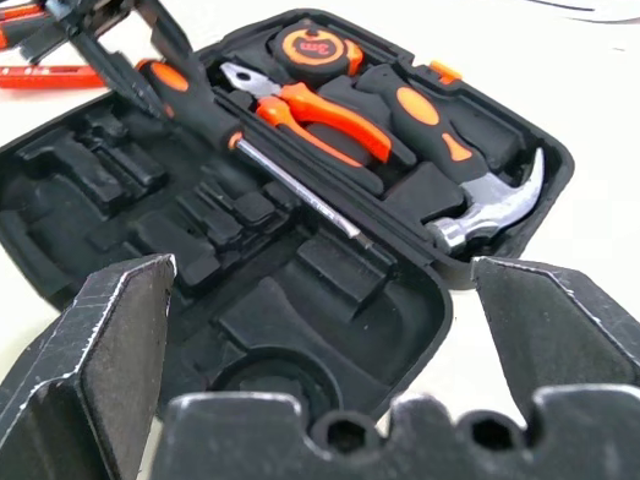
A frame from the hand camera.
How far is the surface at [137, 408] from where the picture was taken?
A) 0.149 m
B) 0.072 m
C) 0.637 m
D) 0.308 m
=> B
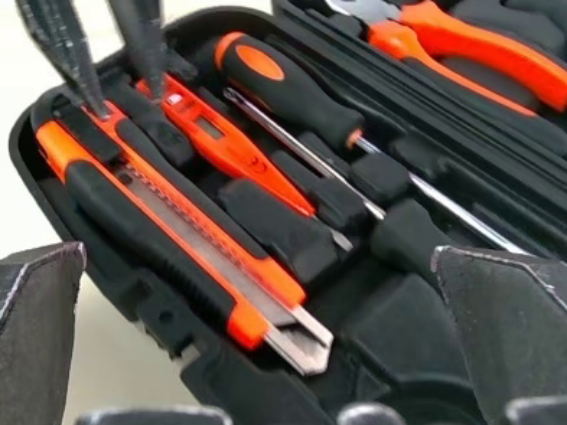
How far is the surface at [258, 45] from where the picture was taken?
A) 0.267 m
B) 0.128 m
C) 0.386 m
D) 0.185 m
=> A
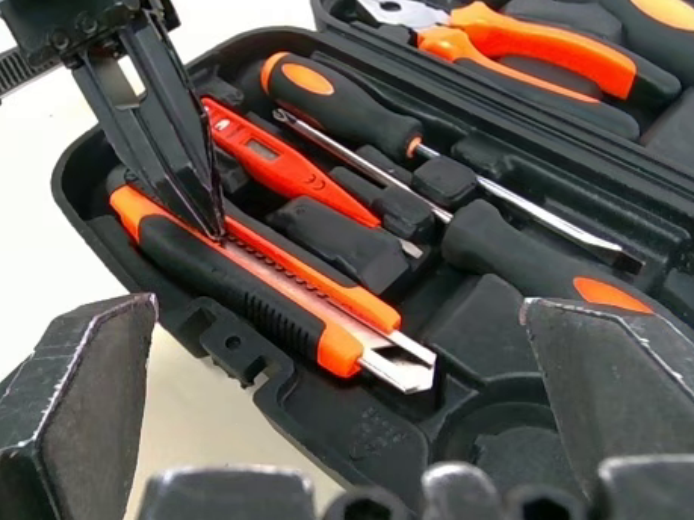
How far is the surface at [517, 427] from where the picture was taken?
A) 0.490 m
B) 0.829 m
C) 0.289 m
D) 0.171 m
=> D
